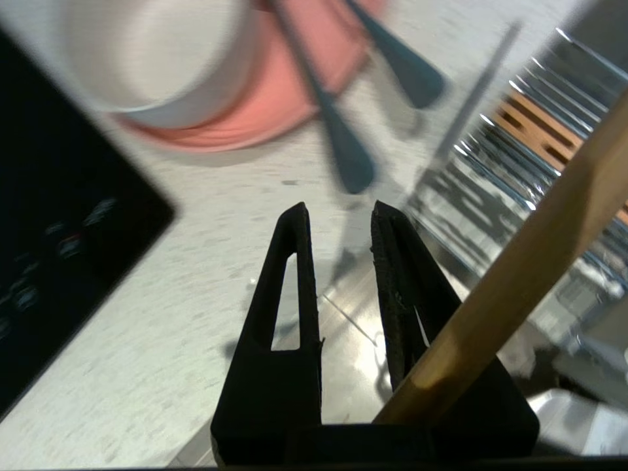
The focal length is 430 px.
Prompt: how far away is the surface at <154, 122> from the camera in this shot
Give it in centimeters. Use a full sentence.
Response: The depth of the surface at <154, 122> is 27.1 cm.

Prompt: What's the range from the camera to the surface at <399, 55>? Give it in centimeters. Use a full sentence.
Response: The depth at the surface at <399, 55> is 25.8 cm.

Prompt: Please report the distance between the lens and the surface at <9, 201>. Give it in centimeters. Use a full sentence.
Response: The z-distance from the camera to the surface at <9, 201> is 29.8 cm.

